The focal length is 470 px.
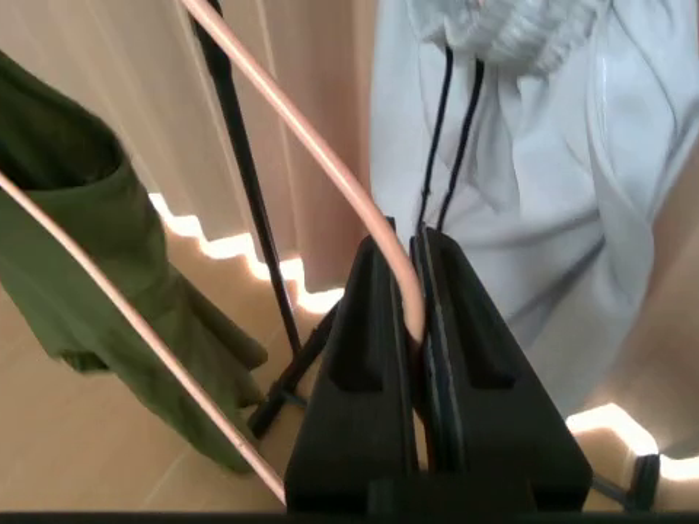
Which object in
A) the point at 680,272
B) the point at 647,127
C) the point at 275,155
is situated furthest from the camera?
the point at 275,155

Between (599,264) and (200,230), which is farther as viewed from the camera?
(200,230)

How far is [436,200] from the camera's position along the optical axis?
15.46 inches

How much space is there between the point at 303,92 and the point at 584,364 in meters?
0.63

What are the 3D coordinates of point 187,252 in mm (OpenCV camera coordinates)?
(-444, -24, 1314)

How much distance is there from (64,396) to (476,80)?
3.943ft

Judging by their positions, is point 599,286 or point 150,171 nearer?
point 599,286

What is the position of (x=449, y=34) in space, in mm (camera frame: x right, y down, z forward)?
(50, -113, 232)

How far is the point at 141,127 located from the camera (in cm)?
92.4

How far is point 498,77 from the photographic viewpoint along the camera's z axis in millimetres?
262

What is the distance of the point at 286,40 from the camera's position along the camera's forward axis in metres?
0.66

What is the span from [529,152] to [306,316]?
0.97 m

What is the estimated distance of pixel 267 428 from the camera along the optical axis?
1017 millimetres

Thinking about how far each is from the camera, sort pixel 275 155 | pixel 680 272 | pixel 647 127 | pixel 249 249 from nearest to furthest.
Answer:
pixel 647 127
pixel 680 272
pixel 275 155
pixel 249 249

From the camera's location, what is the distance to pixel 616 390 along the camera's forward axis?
0.93 meters

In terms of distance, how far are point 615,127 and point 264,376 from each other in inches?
40.50

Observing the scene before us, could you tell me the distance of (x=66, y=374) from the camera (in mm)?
1153

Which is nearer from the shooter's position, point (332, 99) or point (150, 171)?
point (332, 99)

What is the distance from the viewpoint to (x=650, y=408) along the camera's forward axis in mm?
926

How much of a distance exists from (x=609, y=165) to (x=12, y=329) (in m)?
1.45

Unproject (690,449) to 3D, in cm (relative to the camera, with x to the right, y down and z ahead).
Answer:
(68.2, 37.4, 89.5)

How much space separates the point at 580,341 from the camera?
0.23 metres

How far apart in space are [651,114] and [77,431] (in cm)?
123.1
